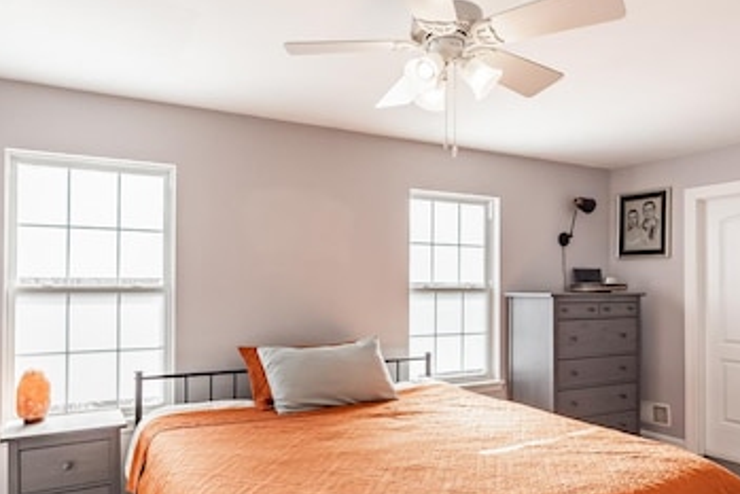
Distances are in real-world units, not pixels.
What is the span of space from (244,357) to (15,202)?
1.51 metres

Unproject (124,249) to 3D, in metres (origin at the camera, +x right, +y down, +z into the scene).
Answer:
(-1.47, 0.03, 3.23)

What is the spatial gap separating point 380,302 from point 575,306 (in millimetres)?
1490

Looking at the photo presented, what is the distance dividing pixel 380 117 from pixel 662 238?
273cm

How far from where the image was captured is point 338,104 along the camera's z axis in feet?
11.0

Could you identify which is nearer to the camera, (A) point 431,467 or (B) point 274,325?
(A) point 431,467

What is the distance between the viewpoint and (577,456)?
6.78 feet

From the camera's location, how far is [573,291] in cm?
451

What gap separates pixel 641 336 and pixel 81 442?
4292mm

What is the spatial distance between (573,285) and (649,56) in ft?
7.51

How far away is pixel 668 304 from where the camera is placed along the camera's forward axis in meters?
4.61

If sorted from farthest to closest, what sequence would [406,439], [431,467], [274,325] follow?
1. [274,325]
2. [406,439]
3. [431,467]

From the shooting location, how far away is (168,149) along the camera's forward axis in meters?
3.31

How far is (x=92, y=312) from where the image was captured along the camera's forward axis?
3.11m

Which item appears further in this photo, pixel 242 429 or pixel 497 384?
pixel 497 384

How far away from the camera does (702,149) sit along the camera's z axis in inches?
176

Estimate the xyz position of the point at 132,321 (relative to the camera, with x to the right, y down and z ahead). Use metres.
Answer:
(-1.41, 0.45, 3.19)

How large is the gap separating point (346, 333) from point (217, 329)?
35.2 inches

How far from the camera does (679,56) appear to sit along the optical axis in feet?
9.00

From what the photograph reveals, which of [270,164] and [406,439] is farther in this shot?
[270,164]

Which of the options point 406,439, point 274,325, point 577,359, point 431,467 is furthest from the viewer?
point 577,359

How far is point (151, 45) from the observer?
8.42 ft

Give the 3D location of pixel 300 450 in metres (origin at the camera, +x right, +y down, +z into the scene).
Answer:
(-0.29, 0.83, 2.14)
